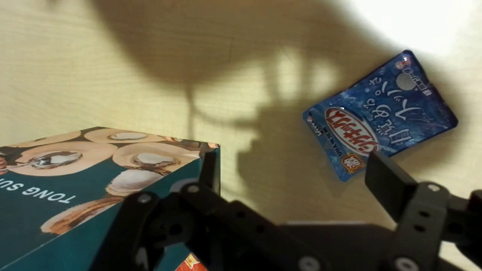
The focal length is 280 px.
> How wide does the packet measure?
3.2 in
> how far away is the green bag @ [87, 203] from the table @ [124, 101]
9.2 in
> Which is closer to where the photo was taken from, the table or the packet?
the packet
